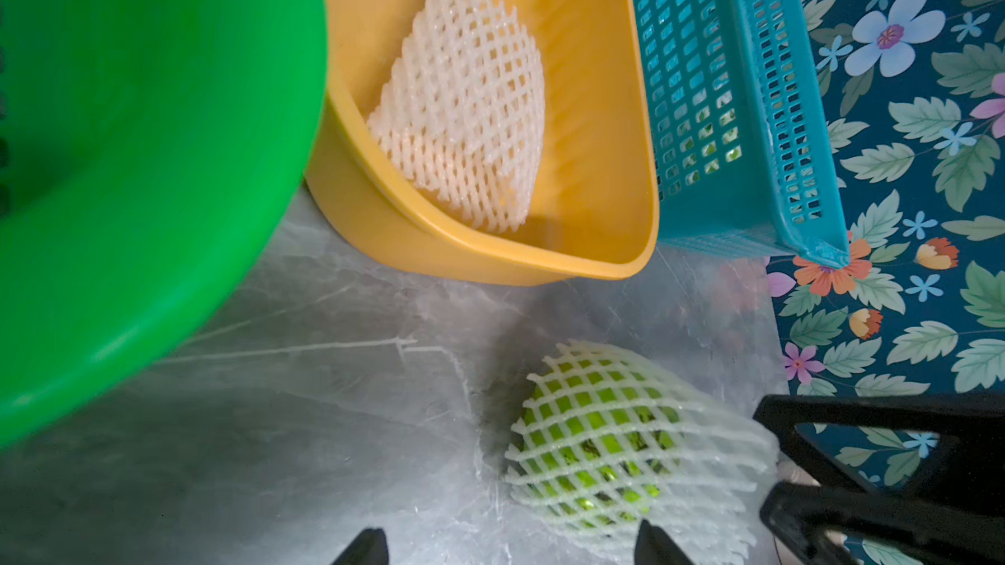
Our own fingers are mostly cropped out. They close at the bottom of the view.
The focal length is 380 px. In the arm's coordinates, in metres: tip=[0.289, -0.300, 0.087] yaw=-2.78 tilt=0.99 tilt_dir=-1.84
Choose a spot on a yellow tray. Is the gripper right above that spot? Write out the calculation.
Yellow tray: at (583, 180)
Spot straight below the gripper: (395, 510)
Gap right in the picture ~ 0.077 m
Gap up in the picture ~ 0.156 m
Picture right, in the arm's axes = (cos(yaw), sin(yaw)) = (cos(-2.78), sin(-2.78)) = (-0.935, -0.354)
Picture up, in the arm's axes = (-sin(yaw), cos(yaw)) = (0.354, -0.935)
Move = gap right * picture right + gap up * picture up = 0.077 * (-0.935, -0.354) + 0.156 * (0.354, -0.935) = (-0.017, -0.173) m
Target = tip + move = (0.289, -0.300) + (-0.017, -0.173) = (0.272, -0.473) m
Length of the move = sqrt((-0.017)**2 + (-0.173)**2) = 0.174 m
Lined up (within 0.02 m)? 0.174 >= 0.02, so no
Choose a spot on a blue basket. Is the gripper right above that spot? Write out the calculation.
Blue basket: at (736, 117)
Spot straight below the gripper: (395, 510)
Gap right in the picture ~ 0.137 m
Gap up in the picture ~ 0.189 m
Picture right, in the arm's axes = (cos(yaw), sin(yaw)) = (cos(-2.78), sin(-2.78)) = (-0.935, -0.354)
Picture up, in the arm's axes = (-sin(yaw), cos(yaw)) = (0.354, -0.935)
Move = gap right * picture right + gap up * picture up = 0.137 * (-0.935, -0.354) + 0.189 * (0.354, -0.935) = (-0.061, -0.225) m
Target = tip + move = (0.289, -0.300) + (-0.061, -0.225) = (0.228, -0.525) m
Length of the move = sqrt((-0.061)**2 + (-0.225)**2) = 0.233 m
Lined up (within 0.02 m)? 0.233 >= 0.02, so no
